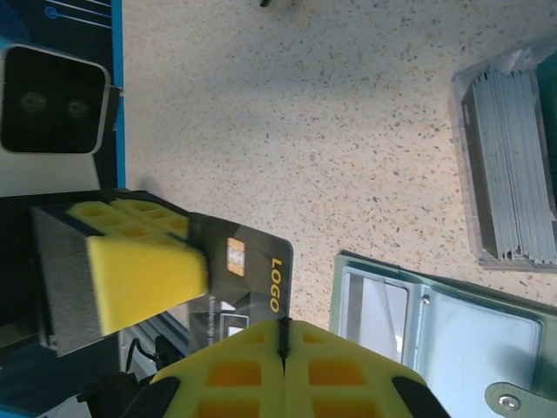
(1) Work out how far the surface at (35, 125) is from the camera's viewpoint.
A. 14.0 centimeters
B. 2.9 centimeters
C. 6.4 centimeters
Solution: A.
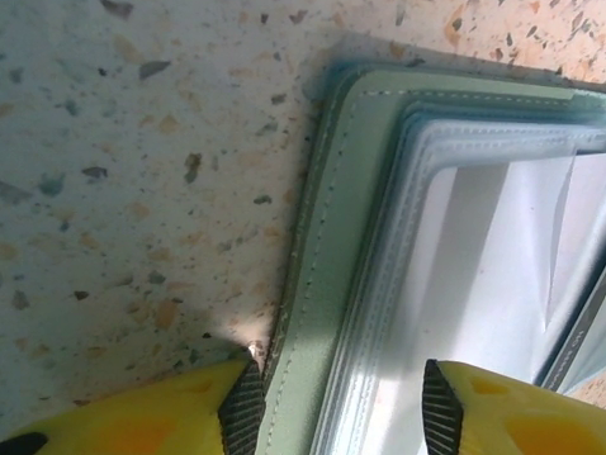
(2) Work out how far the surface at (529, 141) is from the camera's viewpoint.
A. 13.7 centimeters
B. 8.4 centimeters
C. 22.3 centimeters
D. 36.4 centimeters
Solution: B.
